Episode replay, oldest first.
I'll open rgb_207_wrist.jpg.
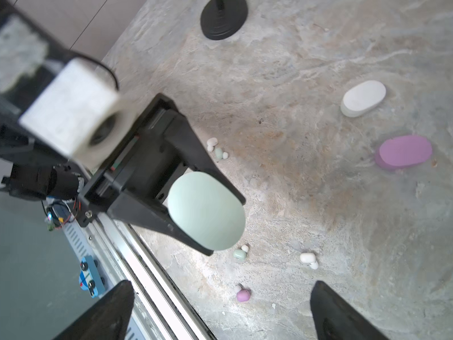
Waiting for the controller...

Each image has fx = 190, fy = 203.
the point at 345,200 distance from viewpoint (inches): 12
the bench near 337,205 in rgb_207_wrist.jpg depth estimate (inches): 12
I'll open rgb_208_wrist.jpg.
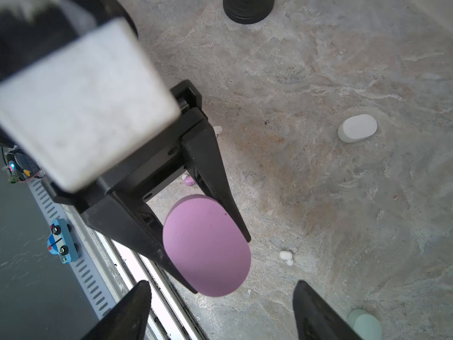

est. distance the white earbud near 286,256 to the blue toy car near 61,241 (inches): 16
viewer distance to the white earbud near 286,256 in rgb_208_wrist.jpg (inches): 13
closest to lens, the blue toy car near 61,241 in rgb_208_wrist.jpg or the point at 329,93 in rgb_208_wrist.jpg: blue toy car near 61,241 in rgb_208_wrist.jpg
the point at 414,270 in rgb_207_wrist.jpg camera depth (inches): 10
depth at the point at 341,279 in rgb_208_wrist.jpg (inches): 13
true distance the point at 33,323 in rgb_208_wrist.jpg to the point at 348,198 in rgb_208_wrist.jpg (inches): 25
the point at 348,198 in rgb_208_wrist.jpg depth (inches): 14
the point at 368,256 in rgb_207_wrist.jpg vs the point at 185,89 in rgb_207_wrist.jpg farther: point at 185,89 in rgb_207_wrist.jpg
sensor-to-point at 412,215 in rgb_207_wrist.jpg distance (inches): 11
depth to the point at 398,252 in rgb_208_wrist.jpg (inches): 13
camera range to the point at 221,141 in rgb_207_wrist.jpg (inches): 15
